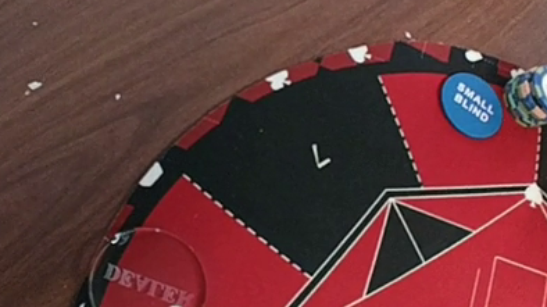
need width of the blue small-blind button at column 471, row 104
5.0 cm.
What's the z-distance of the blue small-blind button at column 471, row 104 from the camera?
30.0 cm.
